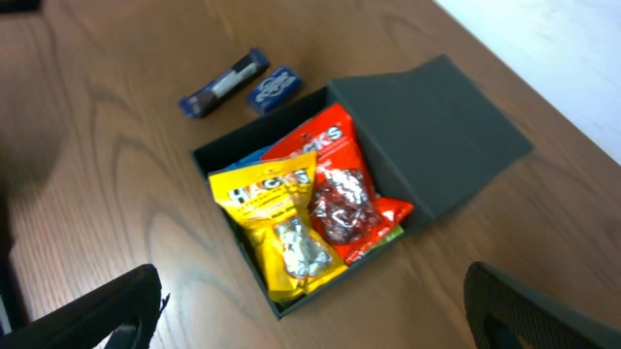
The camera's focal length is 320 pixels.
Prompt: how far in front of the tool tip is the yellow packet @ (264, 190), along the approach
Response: 20.9 cm

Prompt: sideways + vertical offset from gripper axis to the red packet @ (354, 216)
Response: 5.0 cm to the right and 11.5 cm down

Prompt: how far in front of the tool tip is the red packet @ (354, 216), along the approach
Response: 22.2 cm

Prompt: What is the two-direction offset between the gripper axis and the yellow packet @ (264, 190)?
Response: 4.5 cm to the left and 7.7 cm down

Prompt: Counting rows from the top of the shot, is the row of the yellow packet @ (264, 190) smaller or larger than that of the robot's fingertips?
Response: smaller

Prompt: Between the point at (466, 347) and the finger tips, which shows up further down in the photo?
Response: the point at (466, 347)

